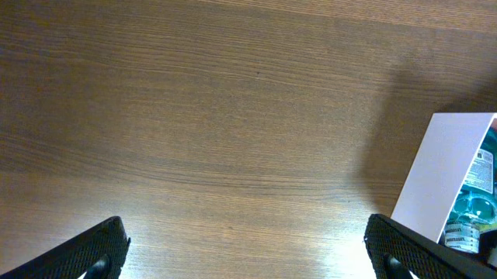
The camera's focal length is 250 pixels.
Query: How far ahead, along the approach direction, is the teal bottle from the gripper fingers? A rough figure will do.
Result: roughly 0.17 metres
Query: What's the sideways correction so the jaws line up with the teal bottle? A rough figure will do.
Result: 0.28 metres to the right
